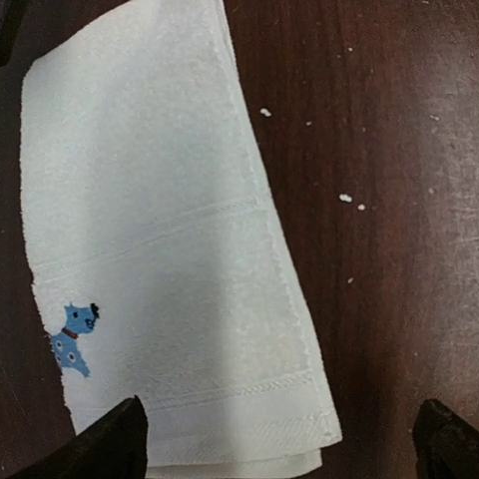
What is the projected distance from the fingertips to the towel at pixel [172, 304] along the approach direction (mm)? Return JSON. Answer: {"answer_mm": 45}
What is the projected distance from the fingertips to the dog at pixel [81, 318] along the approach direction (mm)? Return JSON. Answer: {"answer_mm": 46}
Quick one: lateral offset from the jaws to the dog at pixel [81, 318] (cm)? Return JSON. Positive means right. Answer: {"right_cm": -9.2}
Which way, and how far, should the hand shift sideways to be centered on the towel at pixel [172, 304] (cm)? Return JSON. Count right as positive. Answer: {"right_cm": -4.4}
